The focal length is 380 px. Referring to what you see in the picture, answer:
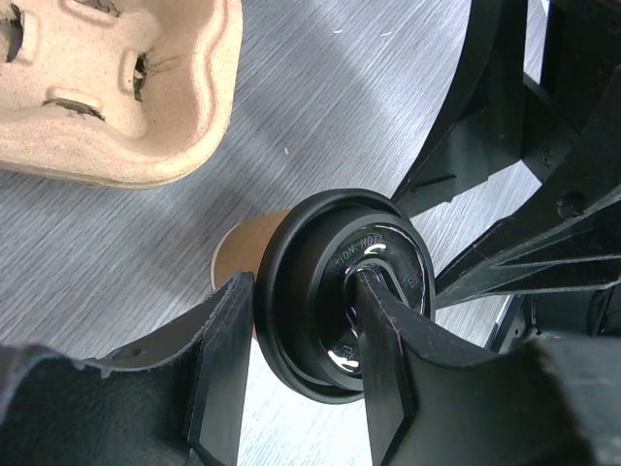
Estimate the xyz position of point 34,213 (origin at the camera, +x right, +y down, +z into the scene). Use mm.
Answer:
(-125, -10, 170)

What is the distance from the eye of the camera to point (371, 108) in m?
0.28

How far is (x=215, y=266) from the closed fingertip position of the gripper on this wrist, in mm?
82

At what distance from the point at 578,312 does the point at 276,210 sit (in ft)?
1.07

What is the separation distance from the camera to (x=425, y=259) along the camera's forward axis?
165mm

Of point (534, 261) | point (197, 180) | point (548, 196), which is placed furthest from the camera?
point (197, 180)

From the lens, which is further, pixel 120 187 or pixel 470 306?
pixel 470 306

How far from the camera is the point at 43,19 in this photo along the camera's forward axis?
0.490ft

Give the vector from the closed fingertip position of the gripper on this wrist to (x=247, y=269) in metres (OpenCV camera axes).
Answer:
(-0.024, -0.004, 0.013)

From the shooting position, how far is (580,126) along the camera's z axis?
0.483 feet

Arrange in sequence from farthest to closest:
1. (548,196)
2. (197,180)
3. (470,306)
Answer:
(470,306) > (197,180) > (548,196)

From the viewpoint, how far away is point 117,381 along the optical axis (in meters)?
0.04

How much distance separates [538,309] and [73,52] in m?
0.45

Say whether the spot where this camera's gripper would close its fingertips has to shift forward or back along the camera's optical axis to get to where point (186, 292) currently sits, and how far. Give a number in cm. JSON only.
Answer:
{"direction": "forward", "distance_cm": 6.1}

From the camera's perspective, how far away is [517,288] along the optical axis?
17.4cm

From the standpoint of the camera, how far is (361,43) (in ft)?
0.90

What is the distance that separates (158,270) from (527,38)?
441 mm

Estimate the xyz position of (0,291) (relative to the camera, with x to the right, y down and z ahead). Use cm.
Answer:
(-13.6, 2.5, 16.4)

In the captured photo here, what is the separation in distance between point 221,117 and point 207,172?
0.07 m

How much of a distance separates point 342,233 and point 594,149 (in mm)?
82

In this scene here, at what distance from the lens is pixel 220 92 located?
0.15 m

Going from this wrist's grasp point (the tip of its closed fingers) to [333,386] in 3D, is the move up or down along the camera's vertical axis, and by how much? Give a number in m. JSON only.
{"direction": "down", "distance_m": 0.042}

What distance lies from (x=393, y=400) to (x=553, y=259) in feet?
0.37

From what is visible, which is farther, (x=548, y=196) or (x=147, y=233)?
(x=147, y=233)

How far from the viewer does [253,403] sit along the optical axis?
0.781ft

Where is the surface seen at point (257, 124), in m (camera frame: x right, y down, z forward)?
(-0.033, -0.067, 0.231)
